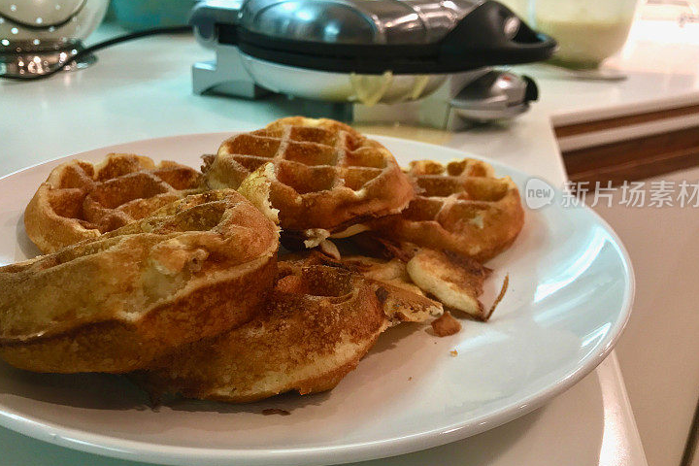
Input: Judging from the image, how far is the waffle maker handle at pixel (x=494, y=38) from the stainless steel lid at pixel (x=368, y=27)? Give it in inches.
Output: The waffle maker handle at pixel (x=494, y=38) and the stainless steel lid at pixel (x=368, y=27) are 4.1 inches apart.
